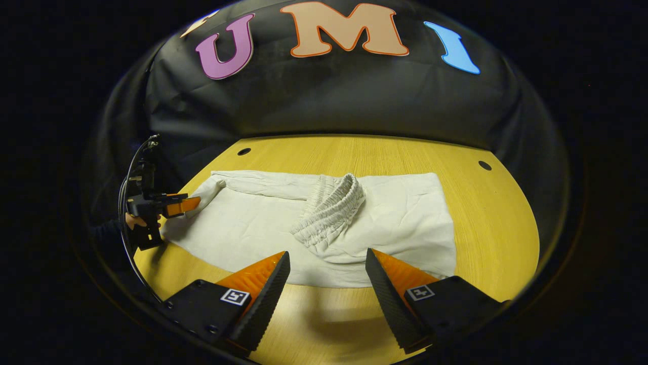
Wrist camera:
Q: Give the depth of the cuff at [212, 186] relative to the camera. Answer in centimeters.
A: 38.1
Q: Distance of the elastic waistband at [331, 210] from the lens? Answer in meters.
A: 0.213
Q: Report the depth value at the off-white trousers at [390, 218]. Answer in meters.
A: 0.240
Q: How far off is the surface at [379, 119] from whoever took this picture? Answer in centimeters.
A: 47.1
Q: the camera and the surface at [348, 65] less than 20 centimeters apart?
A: No
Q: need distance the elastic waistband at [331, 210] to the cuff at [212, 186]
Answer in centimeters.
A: 37.0
